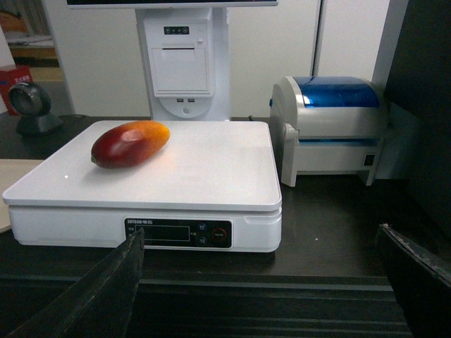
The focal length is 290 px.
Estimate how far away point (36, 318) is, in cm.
6.3
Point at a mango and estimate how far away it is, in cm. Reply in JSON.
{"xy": [130, 143], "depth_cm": 37.9}
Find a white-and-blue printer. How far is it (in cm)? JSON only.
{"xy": [331, 127], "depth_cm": 46.7}
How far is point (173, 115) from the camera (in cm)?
64.7
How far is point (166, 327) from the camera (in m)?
0.402
